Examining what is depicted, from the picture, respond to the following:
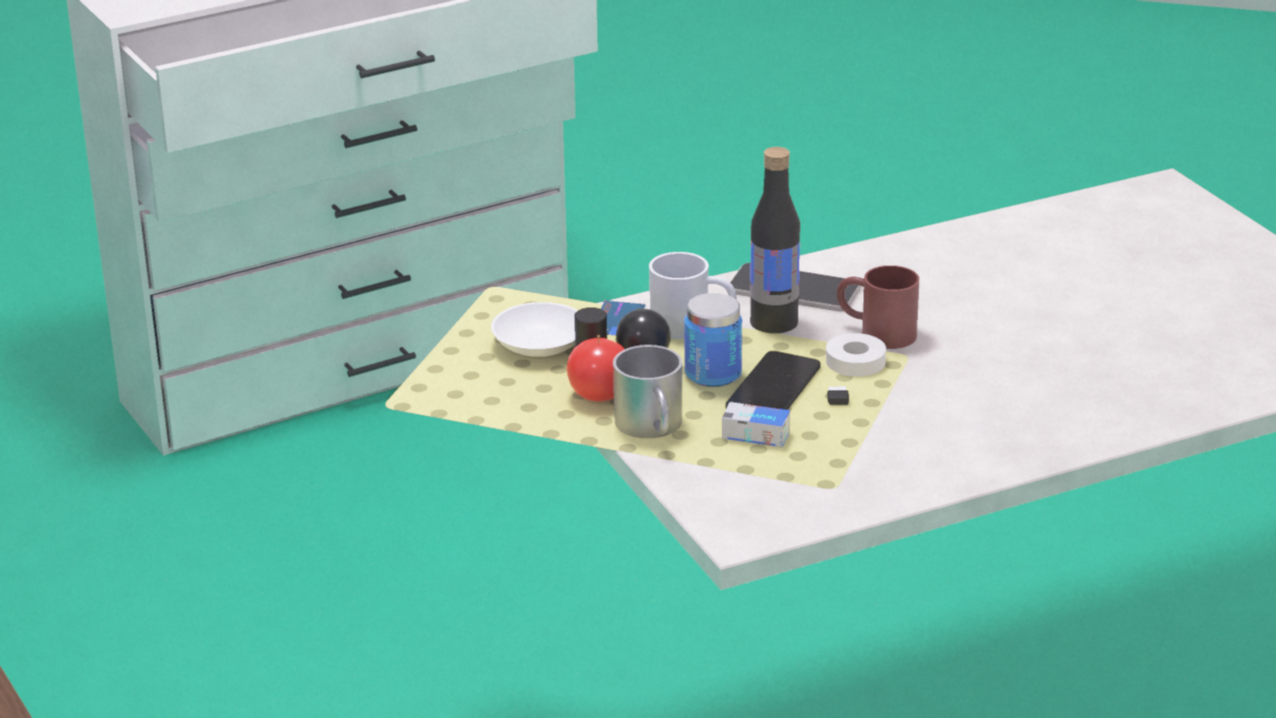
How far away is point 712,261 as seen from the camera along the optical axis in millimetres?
4569

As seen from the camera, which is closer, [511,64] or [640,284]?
[511,64]

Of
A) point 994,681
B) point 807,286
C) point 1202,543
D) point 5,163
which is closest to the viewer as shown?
point 807,286

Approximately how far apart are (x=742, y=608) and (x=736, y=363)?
0.739 m

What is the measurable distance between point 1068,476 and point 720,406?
1.353 ft

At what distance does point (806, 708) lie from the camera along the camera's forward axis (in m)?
3.426

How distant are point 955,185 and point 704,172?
1.589 feet

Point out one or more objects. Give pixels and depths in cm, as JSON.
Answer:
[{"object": "phone", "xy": [776, 380], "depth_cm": 298.6}, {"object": "jar", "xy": [713, 340], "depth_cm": 295.3}]

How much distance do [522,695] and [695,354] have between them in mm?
711

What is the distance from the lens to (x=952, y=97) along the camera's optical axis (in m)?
5.191

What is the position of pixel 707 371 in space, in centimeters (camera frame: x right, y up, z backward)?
(8.2, -1.5, -297.5)

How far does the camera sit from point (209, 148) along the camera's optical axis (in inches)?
147.21

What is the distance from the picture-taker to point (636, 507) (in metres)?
3.866

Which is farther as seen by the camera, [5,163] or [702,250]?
[5,163]

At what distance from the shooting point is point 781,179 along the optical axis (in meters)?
3.016

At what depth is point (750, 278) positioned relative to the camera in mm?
3211

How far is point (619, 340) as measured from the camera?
3.015m

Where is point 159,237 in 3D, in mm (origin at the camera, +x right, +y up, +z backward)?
(-726, 184, -3828)
